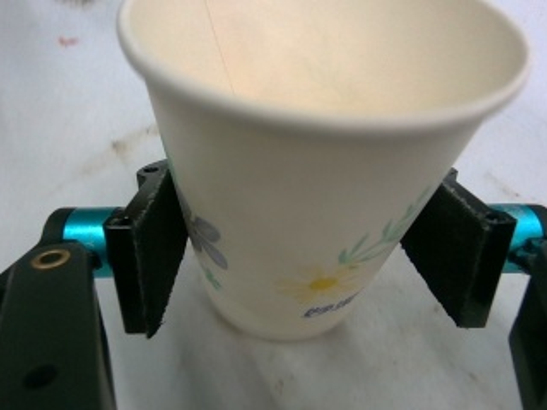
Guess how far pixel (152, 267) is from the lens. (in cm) 7.7 centimeters
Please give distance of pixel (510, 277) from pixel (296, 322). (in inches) 3.1 inches
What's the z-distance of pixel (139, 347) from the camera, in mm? 110 millimeters
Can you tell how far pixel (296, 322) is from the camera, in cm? 9.0 centimeters
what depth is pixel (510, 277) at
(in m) 0.122 meters
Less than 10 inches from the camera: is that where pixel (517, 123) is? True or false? True
